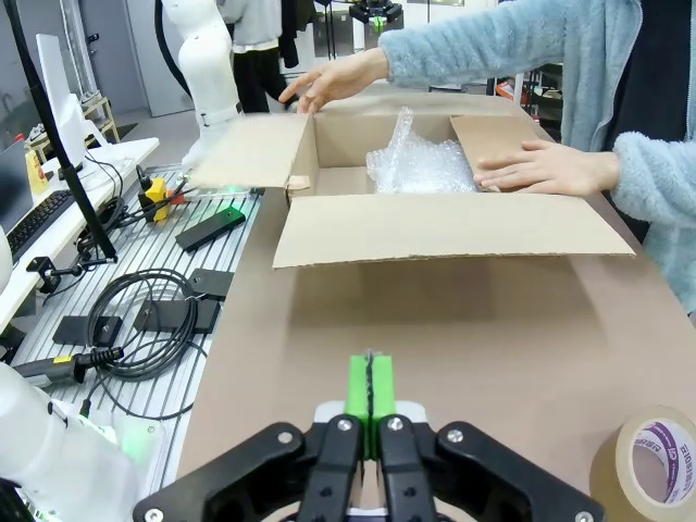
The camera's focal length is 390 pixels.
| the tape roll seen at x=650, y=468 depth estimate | 0.248 metres. |
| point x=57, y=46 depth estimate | 0.866 metres. |
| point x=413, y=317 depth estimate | 0.414 metres. |
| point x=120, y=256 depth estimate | 0.768 metres. |
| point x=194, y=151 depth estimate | 0.899 metres. |
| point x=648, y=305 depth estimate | 0.393 metres. |
